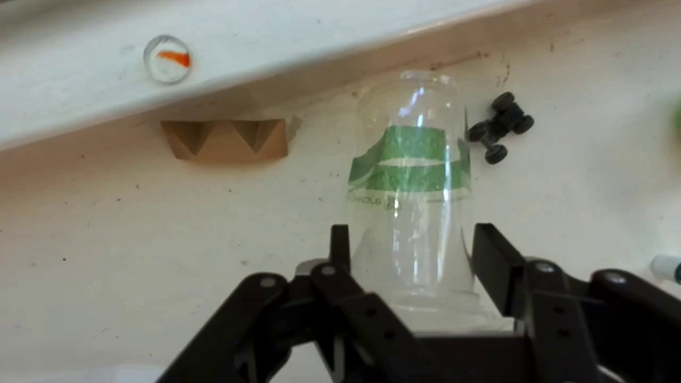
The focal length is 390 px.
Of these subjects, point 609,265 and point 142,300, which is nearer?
point 142,300

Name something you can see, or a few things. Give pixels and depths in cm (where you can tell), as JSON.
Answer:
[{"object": "worktop", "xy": [187, 256], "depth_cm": 23.8}, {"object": "window sill", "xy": [297, 31]}, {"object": "clear plastic cup", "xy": [414, 186]}]

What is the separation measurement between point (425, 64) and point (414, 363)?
19.7 centimetres

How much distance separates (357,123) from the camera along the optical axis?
0.773ft

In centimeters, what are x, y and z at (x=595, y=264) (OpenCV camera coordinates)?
(17.1, 4.8, 26.6)

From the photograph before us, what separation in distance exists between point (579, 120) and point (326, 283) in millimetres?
218

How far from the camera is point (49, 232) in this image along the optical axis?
22.9 centimetres

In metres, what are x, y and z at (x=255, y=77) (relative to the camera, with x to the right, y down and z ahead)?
(-0.036, -0.048, 0.160)

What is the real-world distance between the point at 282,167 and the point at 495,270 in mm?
137

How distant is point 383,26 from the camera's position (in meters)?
0.160

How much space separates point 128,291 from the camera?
0.781ft

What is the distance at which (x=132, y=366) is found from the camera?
0.243m

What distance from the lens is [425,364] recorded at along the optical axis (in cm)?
7.6

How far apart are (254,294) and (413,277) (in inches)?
3.78

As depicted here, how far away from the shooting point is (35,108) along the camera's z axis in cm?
14.8

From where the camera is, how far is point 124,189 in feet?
0.753

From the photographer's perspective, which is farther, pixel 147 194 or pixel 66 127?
pixel 147 194
